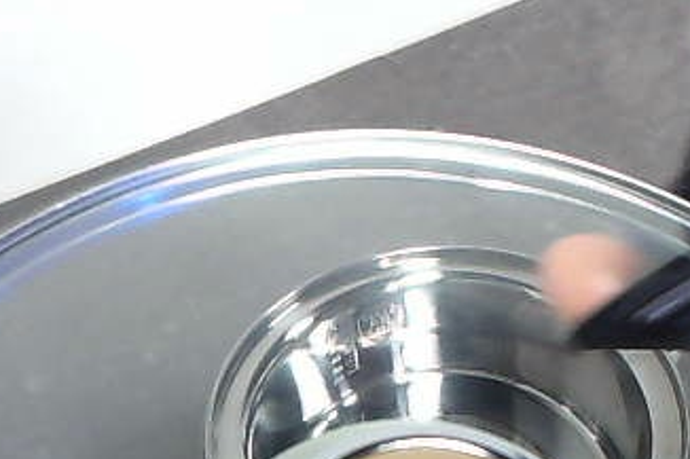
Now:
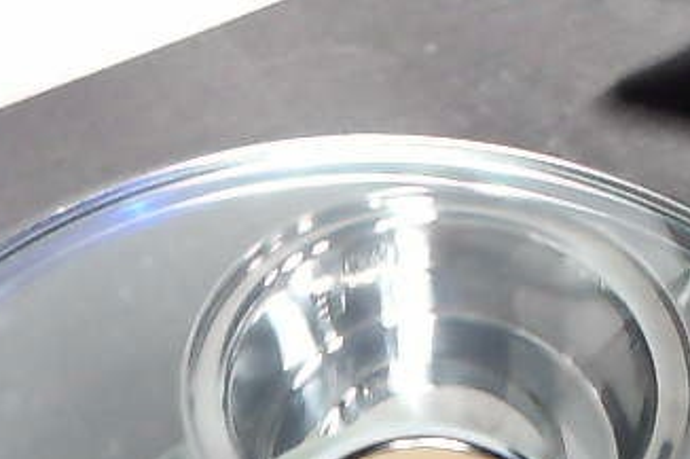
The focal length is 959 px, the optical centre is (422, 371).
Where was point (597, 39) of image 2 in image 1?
[595, 119]
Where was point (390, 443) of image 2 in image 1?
moved
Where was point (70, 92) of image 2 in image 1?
[101, 175]
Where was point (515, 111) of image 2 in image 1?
hidden
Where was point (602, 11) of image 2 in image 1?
[599, 94]
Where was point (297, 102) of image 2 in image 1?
hidden
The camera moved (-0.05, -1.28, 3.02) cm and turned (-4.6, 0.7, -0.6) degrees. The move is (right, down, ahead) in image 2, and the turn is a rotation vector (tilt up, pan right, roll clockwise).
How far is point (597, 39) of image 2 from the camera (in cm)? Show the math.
In image 1: (595, 119)
Lens distortion: small
With the camera's turn undone = (595, 119) rotated by (4.6, -0.7, 0.6) degrees = (590, 37)
Disparity in x = 590 - 597 = -7 px, too small to triangulate
Depth ~ 81.9 cm
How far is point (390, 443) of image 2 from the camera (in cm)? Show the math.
In image 1: it moved, so can't triangulate
Depth ~ 11.6 cm
